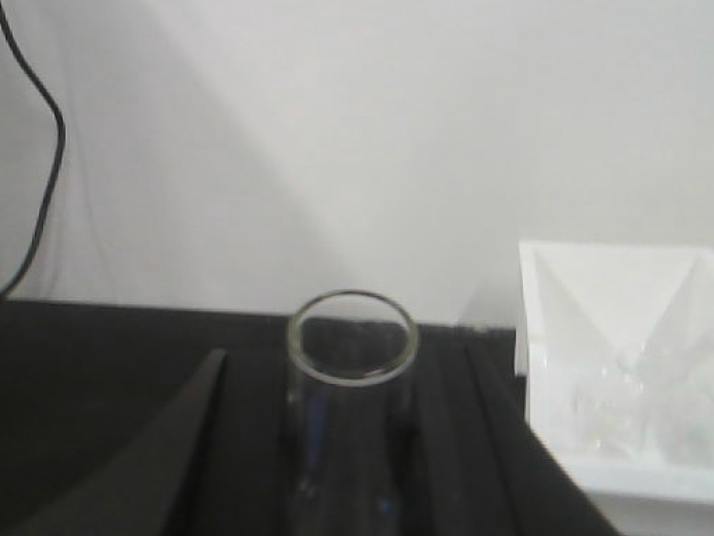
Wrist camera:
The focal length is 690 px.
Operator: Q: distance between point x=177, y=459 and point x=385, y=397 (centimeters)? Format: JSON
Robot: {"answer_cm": 3.2}
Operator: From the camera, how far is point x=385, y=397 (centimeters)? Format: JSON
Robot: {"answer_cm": 10.1}
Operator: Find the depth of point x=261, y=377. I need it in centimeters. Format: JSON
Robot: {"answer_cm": 10.5}
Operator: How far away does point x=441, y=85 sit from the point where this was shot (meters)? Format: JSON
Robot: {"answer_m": 0.630}
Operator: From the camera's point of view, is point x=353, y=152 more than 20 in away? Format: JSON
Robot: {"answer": true}
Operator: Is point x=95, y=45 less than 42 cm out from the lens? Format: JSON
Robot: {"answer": false}
